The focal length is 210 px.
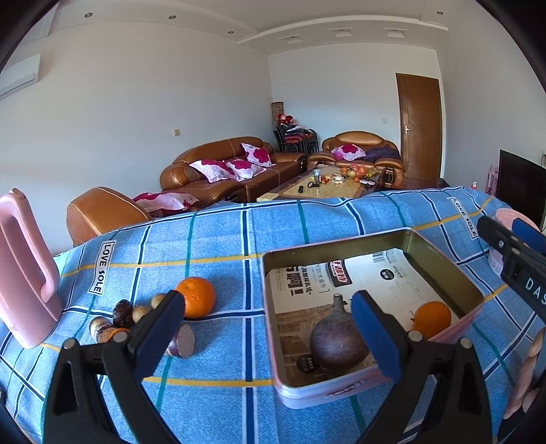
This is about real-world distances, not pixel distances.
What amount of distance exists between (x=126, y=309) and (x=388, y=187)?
3.244 m

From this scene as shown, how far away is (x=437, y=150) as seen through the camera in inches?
110.40

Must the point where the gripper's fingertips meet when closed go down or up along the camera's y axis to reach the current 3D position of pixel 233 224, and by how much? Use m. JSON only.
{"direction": "up", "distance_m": 0.047}

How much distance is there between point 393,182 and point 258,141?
2263mm

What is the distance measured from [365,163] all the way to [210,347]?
3.128 metres

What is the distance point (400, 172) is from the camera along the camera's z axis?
2524mm

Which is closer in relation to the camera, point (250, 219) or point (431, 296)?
point (431, 296)

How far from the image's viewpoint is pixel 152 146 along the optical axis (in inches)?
80.37

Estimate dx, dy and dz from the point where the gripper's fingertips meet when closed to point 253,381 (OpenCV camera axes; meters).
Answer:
(-0.011, 0.087, 0.010)

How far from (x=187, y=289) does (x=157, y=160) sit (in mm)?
2475

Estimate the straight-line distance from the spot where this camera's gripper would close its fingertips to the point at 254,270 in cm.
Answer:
12.8

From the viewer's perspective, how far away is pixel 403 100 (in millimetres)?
2719

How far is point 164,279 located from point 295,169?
119.22 inches

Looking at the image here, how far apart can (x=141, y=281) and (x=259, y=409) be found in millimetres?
222

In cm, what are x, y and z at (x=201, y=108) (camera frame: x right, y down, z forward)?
(-93.3, -179.1, 250.3)

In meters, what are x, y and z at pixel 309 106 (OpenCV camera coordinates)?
(0.869, -2.579, 3.629)

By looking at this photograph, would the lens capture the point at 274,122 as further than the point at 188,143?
Yes

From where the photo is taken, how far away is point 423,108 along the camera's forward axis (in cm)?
257.0

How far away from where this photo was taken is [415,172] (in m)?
3.238

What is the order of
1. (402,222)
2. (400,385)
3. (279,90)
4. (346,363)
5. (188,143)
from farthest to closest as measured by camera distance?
(279,90) > (188,143) > (402,222) > (346,363) > (400,385)

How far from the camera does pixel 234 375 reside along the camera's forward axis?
145 millimetres

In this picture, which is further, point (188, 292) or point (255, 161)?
point (255, 161)

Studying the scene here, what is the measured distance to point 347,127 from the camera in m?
3.493

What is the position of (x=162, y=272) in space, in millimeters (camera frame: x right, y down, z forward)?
(-141, 52, 254)

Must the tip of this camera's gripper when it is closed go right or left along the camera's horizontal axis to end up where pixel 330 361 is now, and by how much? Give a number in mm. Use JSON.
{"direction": "right", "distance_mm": 44}

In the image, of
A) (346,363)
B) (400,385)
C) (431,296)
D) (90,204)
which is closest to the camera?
(400,385)

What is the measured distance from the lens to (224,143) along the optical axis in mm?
2727
